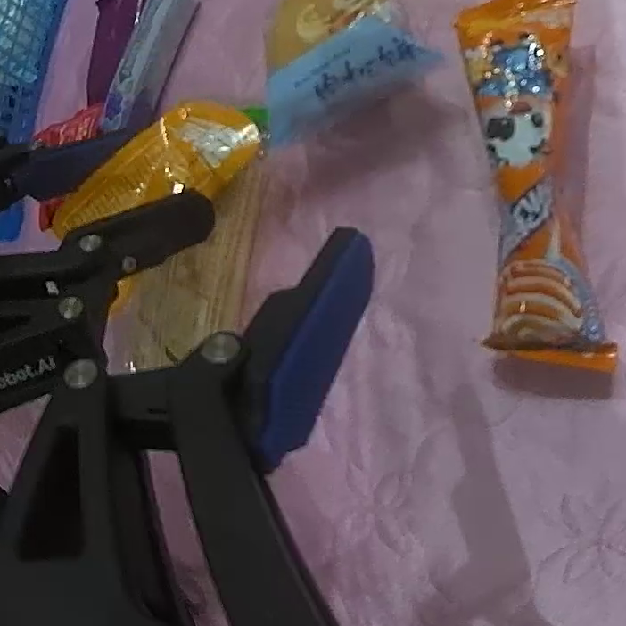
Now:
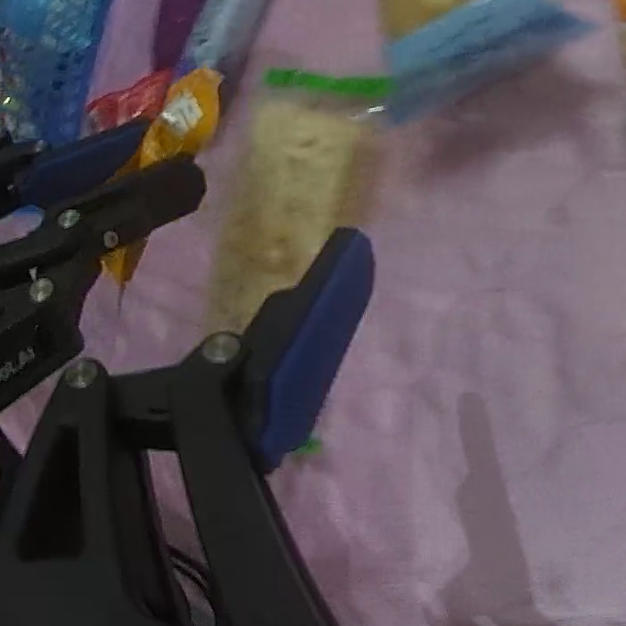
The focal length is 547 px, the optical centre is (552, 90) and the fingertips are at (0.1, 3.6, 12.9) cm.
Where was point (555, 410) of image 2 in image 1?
[421, 415]
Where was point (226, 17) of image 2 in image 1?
[145, 53]
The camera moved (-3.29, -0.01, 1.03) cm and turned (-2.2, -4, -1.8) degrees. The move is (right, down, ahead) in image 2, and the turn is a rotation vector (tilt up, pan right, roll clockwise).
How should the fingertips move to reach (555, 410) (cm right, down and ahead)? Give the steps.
Same point in image 1: (421, 415)
Lens distortion: too large to triangulate
Depth: about 13.4 cm
Right of the camera: about 0.1 cm
Down from the camera: about 9.0 cm
Offset = (right, down, depth) - fingertips = (0.1, 9.0, 13.4) - (0.1, 3.6, 12.9) = (0.0, 5.4, 0.5) cm
Would closing now pinch that exact spot? no
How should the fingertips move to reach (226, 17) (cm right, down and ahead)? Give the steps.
Same point in image 1: (145, 53)
Lens distortion: too large to triangulate
Depth: about 19.8 cm
Right of the camera: about -13.7 cm
Down from the camera: about -3.0 cm
Offset = (right, down, depth) - fingertips = (-13.7, -3.0, 19.8) - (0.1, 3.6, 12.9) = (-13.8, -6.6, 6.9) cm
Would closing now pinch that exact spot? no
